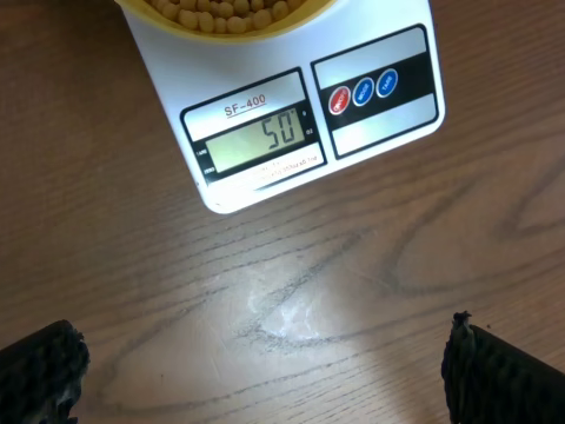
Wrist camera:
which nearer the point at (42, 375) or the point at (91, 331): The point at (42, 375)
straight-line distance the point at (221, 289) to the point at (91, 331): 84 millimetres
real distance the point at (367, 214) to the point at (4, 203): 214 millimetres
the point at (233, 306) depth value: 244 millimetres
